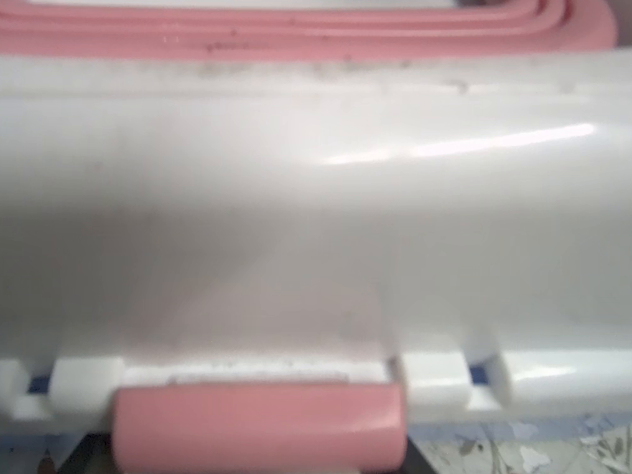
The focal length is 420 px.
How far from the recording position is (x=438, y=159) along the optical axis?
0.054 metres

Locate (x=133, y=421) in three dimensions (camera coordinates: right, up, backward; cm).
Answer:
(-2.8, -2.6, -6.2)

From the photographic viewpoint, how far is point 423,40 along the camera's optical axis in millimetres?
69

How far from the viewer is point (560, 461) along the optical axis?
0.535 feet

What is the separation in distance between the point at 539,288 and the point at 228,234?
0.046 metres

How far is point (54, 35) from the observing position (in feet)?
0.201

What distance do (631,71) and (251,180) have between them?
2.05 inches

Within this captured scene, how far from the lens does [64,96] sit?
4.5 centimetres

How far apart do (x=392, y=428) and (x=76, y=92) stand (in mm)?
64

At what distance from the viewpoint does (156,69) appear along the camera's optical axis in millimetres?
50

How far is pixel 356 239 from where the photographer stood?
0.189 ft

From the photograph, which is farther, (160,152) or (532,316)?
(532,316)

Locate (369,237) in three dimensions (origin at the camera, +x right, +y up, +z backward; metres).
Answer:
(0.007, 0.000, -0.058)

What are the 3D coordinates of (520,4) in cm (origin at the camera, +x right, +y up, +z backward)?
(3.5, 3.8, -7.7)

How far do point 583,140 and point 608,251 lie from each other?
17mm

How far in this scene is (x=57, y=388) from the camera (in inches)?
2.45

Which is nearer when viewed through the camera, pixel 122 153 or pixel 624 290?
pixel 122 153

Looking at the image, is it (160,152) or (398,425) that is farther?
(398,425)

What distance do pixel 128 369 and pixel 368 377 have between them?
0.038 m

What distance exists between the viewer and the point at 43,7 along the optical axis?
0.204 feet
